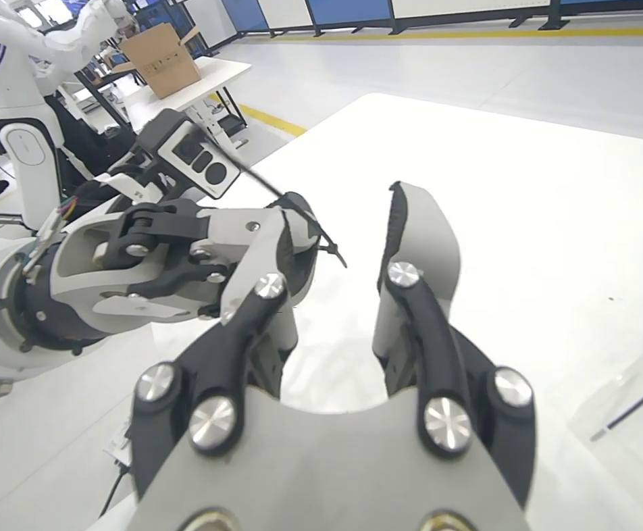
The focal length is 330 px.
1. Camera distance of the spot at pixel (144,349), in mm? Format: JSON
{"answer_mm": 1386}
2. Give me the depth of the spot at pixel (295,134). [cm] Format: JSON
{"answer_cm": 195.3}
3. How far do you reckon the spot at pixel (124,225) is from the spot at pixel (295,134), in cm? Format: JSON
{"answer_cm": 198.6}
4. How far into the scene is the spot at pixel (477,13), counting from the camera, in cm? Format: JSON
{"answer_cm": 190.2}
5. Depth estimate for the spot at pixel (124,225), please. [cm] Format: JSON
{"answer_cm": 17.2}
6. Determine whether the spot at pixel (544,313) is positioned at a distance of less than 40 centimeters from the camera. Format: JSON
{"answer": true}
